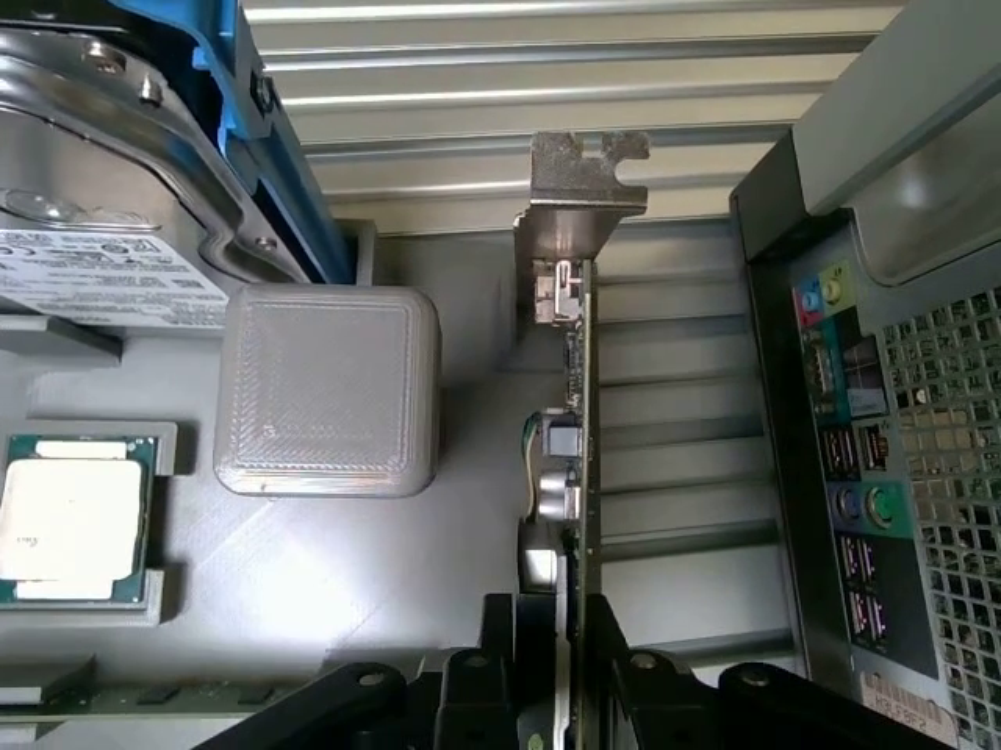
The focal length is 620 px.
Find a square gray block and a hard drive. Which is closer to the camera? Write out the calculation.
Square gray block: at (324, 391), depth: about 7.6 cm
Hard drive: at (94, 205), depth: about 10.8 cm
Depths: 7.6 < 10.8
Closer to the camera: square gray block
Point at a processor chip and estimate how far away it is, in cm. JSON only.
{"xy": [71, 524], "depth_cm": 18.7}
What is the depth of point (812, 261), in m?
0.208
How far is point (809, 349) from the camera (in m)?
0.211
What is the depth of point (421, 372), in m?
0.077
